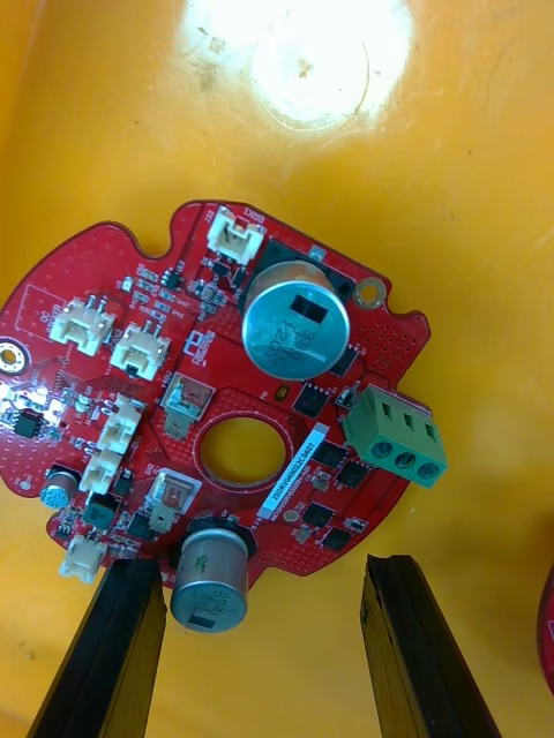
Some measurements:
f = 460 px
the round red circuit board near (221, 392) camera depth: 3.6 inches.
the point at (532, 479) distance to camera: 3.9 inches.
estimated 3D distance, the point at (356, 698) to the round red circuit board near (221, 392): 4.1 inches.
